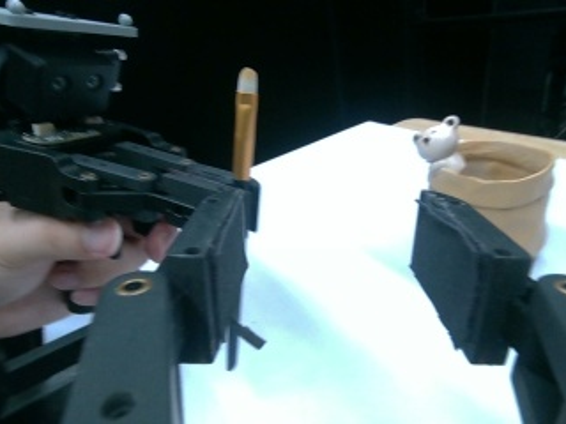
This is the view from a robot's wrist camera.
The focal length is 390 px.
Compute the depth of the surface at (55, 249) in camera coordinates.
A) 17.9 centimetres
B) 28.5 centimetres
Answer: A) 17.9 centimetres
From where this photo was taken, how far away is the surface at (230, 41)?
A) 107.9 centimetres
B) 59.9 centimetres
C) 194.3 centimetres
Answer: A) 107.9 centimetres
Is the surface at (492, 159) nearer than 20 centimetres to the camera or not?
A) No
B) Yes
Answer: A) No
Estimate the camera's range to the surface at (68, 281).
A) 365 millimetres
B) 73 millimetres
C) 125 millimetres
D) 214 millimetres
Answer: D) 214 millimetres
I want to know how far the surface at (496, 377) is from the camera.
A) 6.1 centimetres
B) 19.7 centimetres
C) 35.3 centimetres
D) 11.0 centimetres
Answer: B) 19.7 centimetres
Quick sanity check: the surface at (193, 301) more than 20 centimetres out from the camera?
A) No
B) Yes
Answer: A) No
